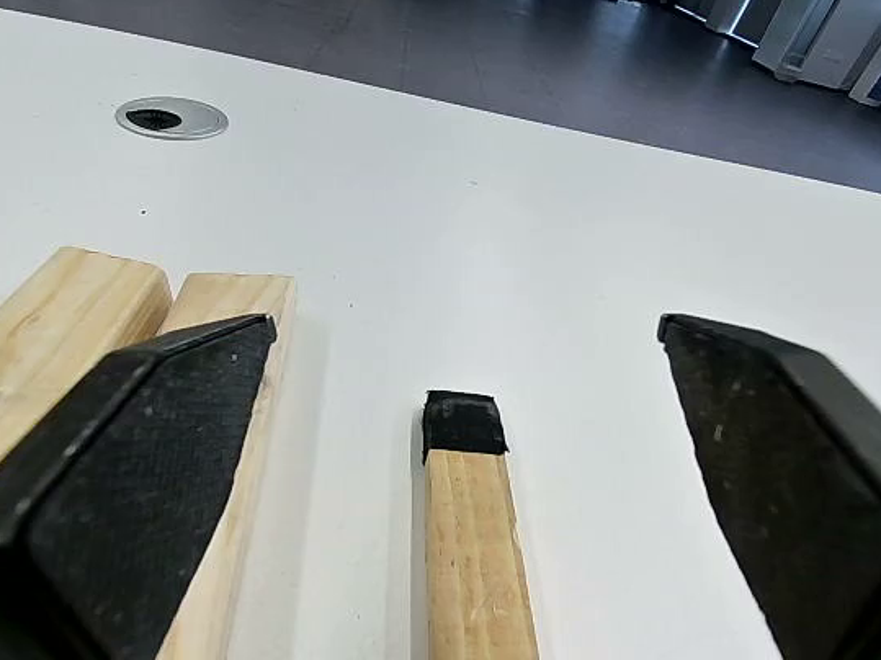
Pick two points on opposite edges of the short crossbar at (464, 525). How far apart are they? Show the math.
Physical size ≈ 2.5 cm
Edge pixels: (424, 527), (515, 524)
Apparent size = √((515 - 424)² + (527 - 524)²) = 91 px
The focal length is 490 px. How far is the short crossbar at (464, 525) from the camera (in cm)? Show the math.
Distance from the camera = focal length × physical size / apparent size = 490 × 2.5 / 91 = 13.5 cm
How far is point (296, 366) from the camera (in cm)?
18.4
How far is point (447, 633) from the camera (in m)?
0.11
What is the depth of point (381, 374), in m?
0.19
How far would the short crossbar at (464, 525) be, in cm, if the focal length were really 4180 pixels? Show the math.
Distance from the camera = focal length × physical size / apparent size = 4180 × 2.5 / 91 = 114.8 cm
